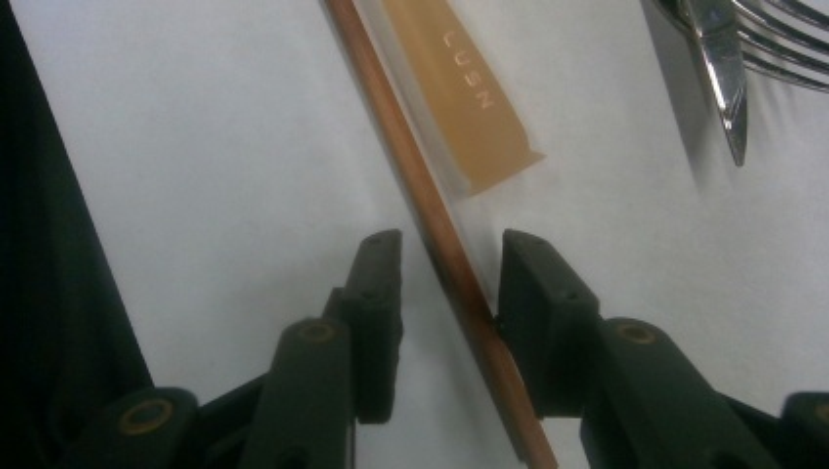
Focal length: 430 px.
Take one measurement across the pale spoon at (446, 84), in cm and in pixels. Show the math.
Actual span ≈ 2.3 cm
Opposite edges: (408, 104), (486, 65)
Span in the image = √((486 - 408)² + (104 - 65)²) = 87 px
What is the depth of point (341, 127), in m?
0.113
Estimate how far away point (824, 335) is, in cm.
12.1
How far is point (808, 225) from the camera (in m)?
0.119
